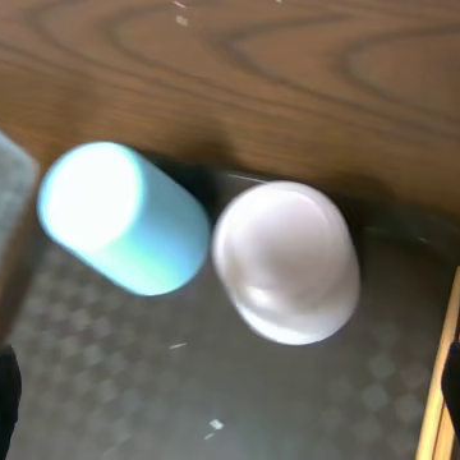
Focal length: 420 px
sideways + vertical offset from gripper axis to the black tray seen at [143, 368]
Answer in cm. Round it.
left 5 cm and down 11 cm
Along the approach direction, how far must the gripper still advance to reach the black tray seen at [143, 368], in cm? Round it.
12 cm
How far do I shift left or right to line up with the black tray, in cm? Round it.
left 5 cm
